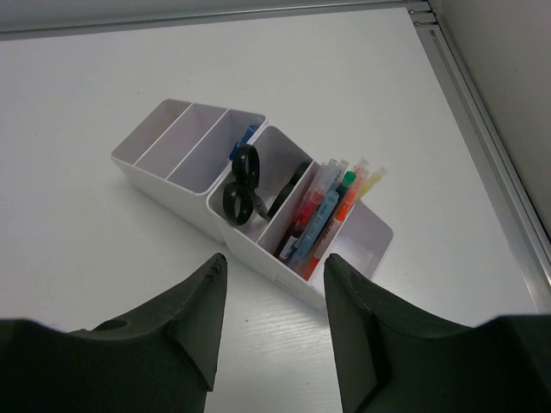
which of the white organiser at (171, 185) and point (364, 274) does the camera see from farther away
Point (364, 274)
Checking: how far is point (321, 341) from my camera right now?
34.5 cm
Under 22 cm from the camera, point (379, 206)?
No
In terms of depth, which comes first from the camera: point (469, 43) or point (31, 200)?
Point (31, 200)
